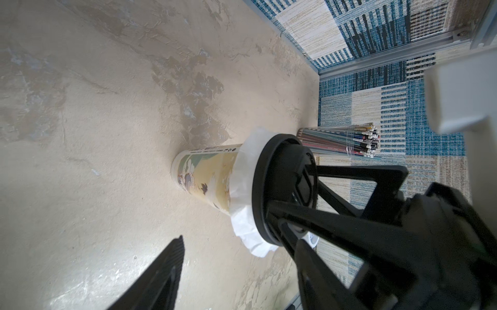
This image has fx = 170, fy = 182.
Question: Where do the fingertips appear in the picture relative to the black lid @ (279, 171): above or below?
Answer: The fingertips appear below the black lid @ (279, 171) in the picture.

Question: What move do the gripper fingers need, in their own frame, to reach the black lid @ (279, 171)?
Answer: Approximately 3.2 cm to the right, 1.1 cm up and 5.5 cm forward.

